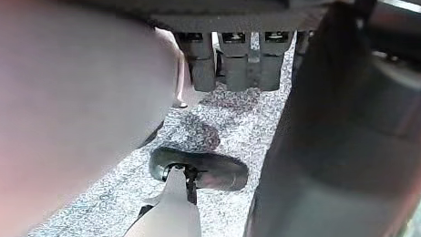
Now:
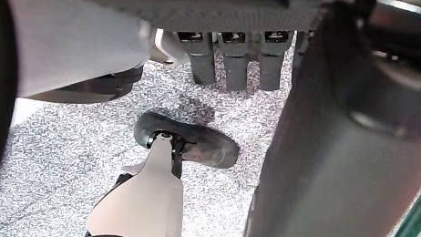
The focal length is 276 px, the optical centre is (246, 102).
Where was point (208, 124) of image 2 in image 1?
[216, 151]
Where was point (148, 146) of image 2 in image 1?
[164, 179]
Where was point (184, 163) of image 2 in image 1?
[198, 191]
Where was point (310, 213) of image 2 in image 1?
on the gripper
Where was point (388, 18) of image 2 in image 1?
on the gripper
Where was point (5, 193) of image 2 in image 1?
out of view
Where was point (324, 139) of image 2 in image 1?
on the gripper
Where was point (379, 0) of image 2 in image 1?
on the gripper
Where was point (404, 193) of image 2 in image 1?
on the gripper
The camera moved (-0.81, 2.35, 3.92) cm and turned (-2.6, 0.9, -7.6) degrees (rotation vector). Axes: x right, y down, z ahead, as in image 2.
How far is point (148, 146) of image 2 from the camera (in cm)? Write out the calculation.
Match in image 1: (164, 179)
Lens distortion: small
Without the rotation = (164, 179) rotated by (2.6, -0.9, 7.6) degrees = (152, 154)
Shift in y = 154 - 146 = 8 px, too small to triangulate
Depth ~ 49.0 cm
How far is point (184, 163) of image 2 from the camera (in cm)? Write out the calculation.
Match in image 1: (198, 191)
Lens distortion: small
Without the rotation = (198, 191) rotated by (2.6, -0.9, 7.6) degrees = (184, 170)
Shift in y = 170 - 163 = 7 px, too small to triangulate
Depth ~ 58.4 cm
